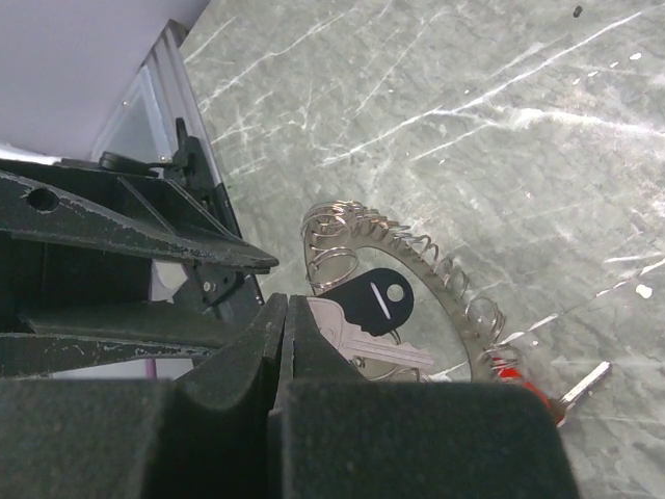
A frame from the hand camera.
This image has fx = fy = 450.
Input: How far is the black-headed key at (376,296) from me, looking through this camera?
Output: 181 mm
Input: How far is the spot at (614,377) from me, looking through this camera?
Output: 245 mm
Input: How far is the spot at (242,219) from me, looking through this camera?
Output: 453 mm
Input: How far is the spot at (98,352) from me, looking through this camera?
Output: 156 mm
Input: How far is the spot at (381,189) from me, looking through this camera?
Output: 351 mm
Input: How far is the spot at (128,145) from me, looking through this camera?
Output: 630 mm
